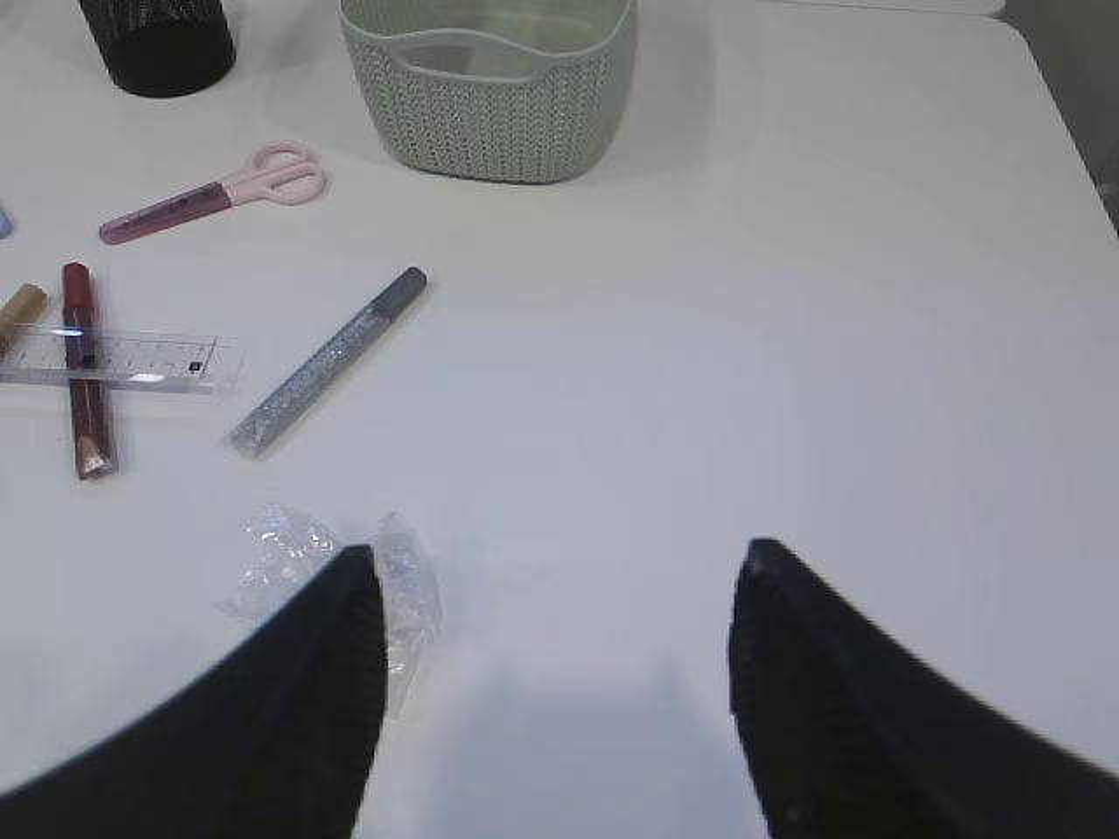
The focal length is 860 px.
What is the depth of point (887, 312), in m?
0.446
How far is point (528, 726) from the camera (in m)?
0.316
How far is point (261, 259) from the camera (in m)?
0.458
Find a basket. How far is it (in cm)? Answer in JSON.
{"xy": [486, 77], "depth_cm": 43.4}
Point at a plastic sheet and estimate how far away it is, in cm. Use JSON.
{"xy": [411, 595], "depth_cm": 34.6}
